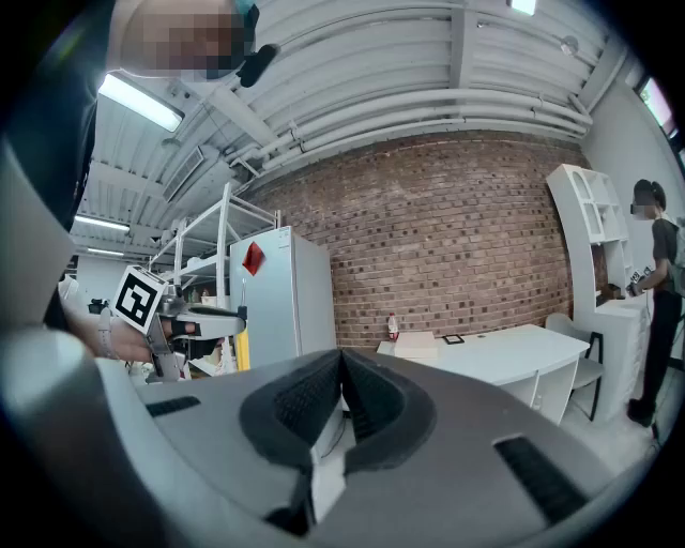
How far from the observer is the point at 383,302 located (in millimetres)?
1229

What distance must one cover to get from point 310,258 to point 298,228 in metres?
0.67

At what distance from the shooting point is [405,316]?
1.17 metres

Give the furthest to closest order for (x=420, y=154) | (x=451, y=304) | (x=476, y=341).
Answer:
(x=420, y=154)
(x=451, y=304)
(x=476, y=341)

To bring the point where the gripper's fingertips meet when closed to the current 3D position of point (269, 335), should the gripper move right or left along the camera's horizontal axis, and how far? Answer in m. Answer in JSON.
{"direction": "left", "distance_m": 0.393}

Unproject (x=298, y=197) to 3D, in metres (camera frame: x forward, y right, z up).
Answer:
(1.579, -0.474, 0.776)

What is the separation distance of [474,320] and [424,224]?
2.737ft

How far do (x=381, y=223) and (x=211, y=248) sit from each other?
83.13 inches

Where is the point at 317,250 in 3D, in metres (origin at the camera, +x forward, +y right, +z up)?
(1.118, -0.182, 0.143)

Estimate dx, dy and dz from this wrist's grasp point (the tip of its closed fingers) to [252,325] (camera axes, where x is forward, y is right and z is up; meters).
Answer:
(0.732, -0.521, -0.263)

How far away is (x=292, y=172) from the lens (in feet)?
5.39

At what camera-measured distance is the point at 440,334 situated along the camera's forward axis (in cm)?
106.6

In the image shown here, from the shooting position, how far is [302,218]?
60.49 inches

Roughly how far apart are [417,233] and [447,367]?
937 mm

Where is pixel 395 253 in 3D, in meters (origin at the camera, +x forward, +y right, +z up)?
(1.226, 0.408, 0.143)

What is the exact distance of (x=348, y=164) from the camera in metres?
1.42

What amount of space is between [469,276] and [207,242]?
2.68 metres

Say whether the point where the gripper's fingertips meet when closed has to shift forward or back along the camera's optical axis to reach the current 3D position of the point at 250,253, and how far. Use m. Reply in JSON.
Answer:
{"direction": "forward", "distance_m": 0.755}

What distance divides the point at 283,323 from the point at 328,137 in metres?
1.55

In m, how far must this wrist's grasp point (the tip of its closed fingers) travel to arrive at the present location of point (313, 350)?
0.91

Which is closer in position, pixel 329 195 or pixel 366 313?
pixel 366 313

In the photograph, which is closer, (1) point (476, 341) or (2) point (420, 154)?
(1) point (476, 341)

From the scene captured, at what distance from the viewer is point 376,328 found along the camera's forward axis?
1232 millimetres

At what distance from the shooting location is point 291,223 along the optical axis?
1.57 meters

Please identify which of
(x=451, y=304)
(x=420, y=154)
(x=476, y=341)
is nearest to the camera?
(x=476, y=341)

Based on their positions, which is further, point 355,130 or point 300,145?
point 300,145

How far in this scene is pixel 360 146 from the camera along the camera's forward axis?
4.591 ft
